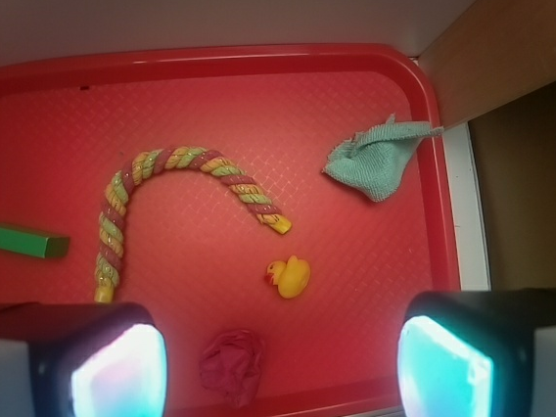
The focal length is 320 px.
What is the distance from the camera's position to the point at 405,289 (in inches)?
10.99

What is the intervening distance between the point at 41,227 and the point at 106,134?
0.296 feet

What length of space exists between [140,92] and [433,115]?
9.74 inches

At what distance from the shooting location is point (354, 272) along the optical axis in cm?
27.4

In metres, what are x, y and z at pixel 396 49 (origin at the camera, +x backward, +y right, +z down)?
(-0.281, 0.106, -0.142)

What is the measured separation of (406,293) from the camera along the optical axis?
279mm

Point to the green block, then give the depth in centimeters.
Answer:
(19,240), 22.4 centimeters

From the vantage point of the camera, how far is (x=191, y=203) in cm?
25.9

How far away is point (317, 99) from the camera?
27.8cm

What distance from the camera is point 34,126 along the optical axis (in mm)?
247

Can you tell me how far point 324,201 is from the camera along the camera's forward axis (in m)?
0.274

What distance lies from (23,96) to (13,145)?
0.042 metres

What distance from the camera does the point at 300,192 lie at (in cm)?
27.1

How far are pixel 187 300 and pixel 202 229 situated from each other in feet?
0.187

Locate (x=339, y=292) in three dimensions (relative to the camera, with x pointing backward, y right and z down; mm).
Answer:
(-271, 51, 70)
